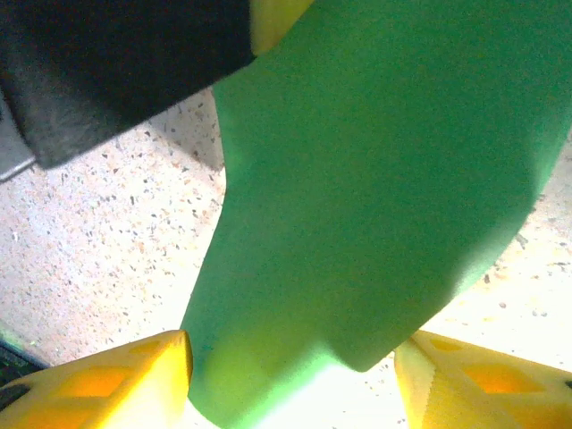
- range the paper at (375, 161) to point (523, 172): 3.3 centimetres
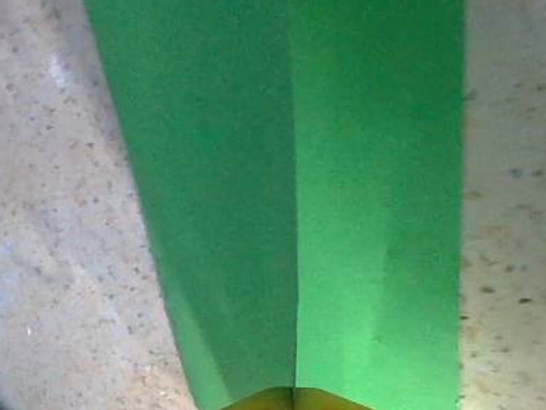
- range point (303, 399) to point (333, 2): 6.2 centimetres
